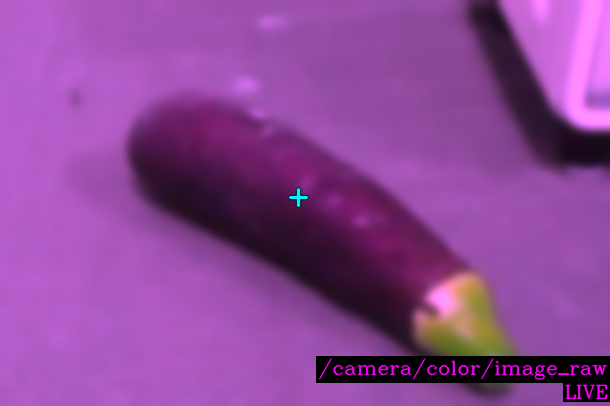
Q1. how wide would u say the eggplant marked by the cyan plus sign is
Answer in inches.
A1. 1.5

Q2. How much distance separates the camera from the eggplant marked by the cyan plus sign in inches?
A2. 14.4

